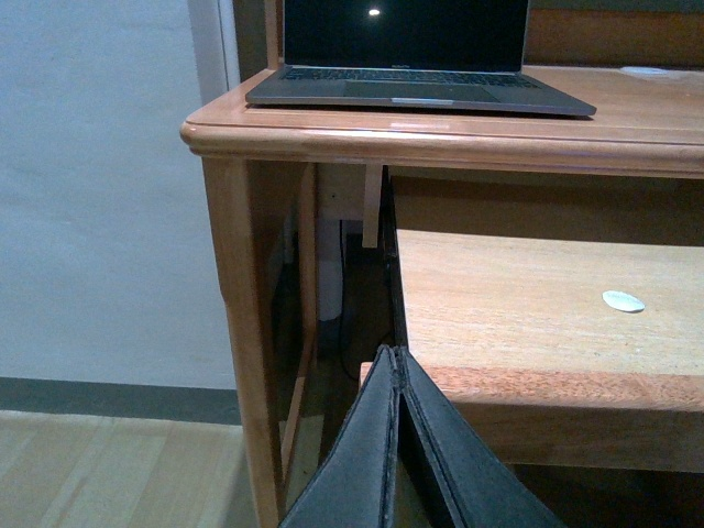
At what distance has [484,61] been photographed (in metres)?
0.529

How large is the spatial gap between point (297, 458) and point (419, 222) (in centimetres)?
68.0

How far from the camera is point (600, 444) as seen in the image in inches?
7.72

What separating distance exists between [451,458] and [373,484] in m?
0.013

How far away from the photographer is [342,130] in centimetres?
31.7

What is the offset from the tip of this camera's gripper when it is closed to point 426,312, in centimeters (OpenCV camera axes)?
(3.6, 0.4, 16.1)

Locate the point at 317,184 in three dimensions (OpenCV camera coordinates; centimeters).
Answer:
(-6.6, -16.7, 85.3)

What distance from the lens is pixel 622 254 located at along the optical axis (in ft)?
1.099

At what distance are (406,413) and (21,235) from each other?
83.8 cm

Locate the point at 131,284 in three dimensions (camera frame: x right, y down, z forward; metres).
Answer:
(-0.380, 0.024, 0.755)

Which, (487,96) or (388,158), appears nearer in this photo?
(388,158)

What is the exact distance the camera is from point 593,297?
0.284m

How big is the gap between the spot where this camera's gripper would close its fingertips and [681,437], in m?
0.171

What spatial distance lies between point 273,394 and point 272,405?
1.3 cm

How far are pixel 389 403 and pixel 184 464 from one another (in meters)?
0.917

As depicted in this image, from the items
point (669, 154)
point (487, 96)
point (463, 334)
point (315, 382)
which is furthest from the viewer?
point (315, 382)

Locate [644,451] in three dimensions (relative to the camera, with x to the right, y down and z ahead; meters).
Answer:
(0.132, 0.082, 0.197)

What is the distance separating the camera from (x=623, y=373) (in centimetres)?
20.0

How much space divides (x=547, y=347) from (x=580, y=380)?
4.6cm

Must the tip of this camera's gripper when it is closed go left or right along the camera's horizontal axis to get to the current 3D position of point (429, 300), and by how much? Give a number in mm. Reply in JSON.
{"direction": "right", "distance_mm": 40}

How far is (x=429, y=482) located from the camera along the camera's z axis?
0.070 metres

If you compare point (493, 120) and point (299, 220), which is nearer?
point (493, 120)

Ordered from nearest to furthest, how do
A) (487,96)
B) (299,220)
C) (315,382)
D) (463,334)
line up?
(463,334)
(487,96)
(299,220)
(315,382)

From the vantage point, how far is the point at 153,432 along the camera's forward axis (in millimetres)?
906

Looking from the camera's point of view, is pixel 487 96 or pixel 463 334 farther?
pixel 487 96

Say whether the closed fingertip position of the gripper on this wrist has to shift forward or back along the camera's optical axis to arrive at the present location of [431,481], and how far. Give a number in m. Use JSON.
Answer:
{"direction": "back", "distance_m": 0.033}

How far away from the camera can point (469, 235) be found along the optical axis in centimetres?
35.0
